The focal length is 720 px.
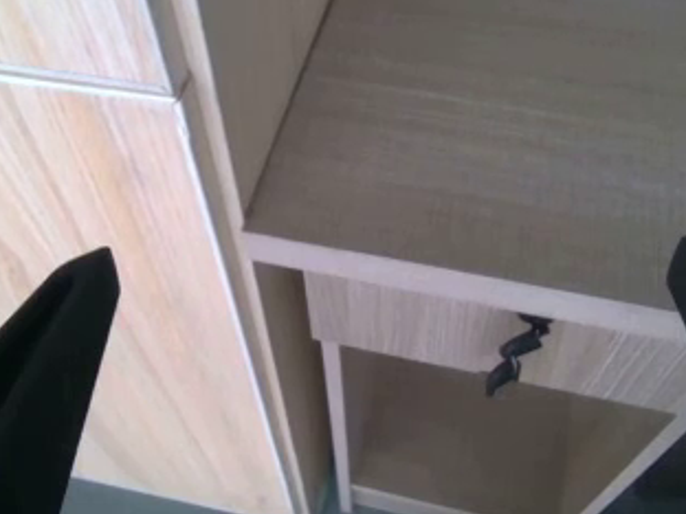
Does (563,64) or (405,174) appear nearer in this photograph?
(405,174)

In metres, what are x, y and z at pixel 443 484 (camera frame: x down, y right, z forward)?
(0.283, 0.124, 0.885)

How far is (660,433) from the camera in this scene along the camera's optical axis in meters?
0.550

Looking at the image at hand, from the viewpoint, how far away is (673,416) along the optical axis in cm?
53.0

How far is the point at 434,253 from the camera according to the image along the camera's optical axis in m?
0.388

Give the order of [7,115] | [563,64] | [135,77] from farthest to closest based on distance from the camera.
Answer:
[563,64] → [7,115] → [135,77]

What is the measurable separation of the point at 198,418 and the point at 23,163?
1.077ft

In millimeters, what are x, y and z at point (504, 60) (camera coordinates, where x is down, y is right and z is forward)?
(-126, 103, 474)

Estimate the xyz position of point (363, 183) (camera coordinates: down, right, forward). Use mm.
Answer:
(-41, 12, 418)

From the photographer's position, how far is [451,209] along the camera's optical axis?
405 mm

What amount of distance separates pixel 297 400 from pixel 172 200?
0.315 metres

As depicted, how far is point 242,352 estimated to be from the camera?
19.78 inches

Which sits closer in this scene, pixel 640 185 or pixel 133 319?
pixel 640 185

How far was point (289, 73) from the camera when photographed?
1.445 ft

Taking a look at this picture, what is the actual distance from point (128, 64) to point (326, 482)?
2.407 ft

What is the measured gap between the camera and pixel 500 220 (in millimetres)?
401

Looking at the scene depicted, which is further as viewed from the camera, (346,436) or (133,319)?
(346,436)

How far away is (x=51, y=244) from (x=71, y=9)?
189 millimetres

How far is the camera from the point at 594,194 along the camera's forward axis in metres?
0.411

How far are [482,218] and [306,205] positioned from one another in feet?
0.320

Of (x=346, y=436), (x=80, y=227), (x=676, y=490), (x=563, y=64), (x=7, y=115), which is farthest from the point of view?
(x=676, y=490)

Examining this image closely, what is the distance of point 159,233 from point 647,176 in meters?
0.277

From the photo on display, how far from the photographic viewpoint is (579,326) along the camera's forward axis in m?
0.419
